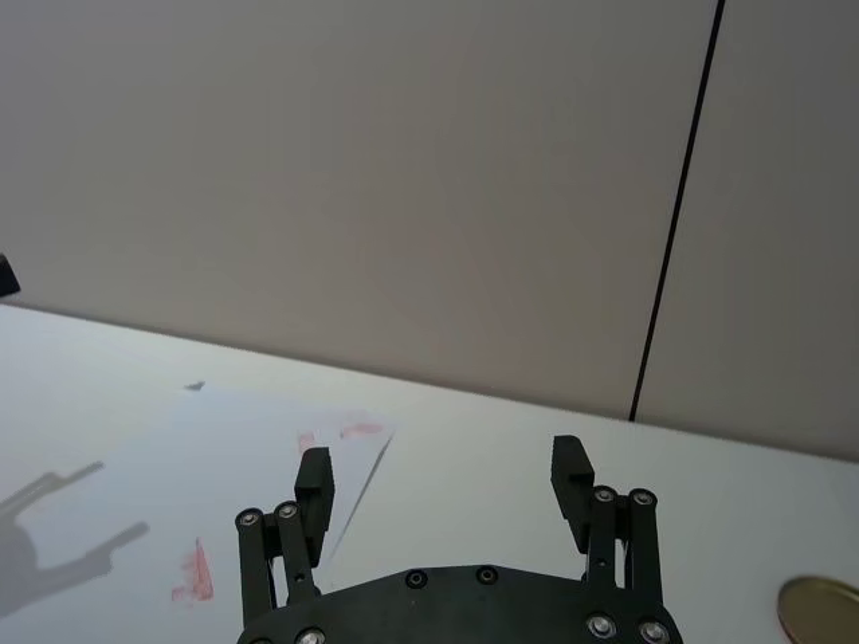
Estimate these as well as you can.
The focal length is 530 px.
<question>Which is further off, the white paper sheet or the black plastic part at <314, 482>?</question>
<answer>white paper sheet</answer>
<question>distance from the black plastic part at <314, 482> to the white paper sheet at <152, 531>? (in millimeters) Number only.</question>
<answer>270</answer>
